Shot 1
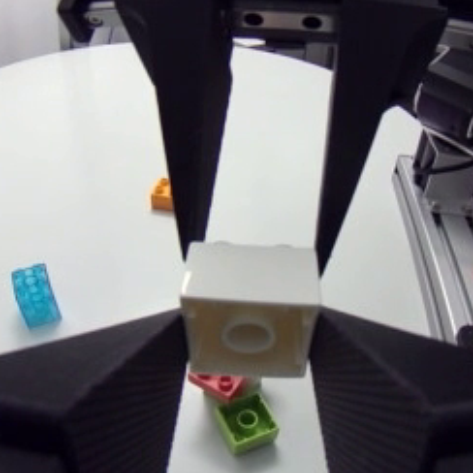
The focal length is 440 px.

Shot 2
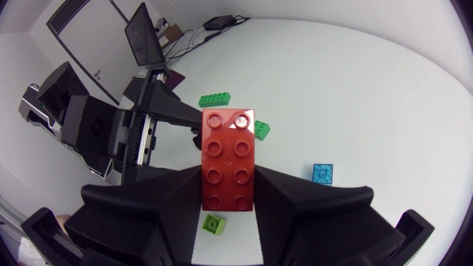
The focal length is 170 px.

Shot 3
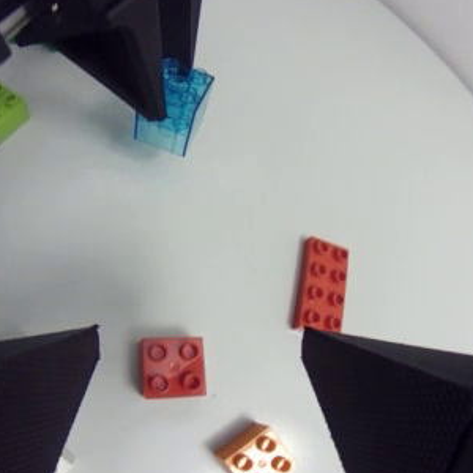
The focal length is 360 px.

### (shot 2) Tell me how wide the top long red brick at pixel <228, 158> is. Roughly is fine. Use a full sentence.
The true width of the top long red brick at pixel <228, 158> is 31 millimeters.

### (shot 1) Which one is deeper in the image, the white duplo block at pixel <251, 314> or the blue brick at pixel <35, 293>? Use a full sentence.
Seen from the camera, of the blue brick at pixel <35, 293> and the white duplo block at pixel <251, 314> the further one is the blue brick.

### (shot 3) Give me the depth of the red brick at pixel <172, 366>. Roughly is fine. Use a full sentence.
Relative to the camera, the red brick at pixel <172, 366> sits at a depth of 172 millimeters.

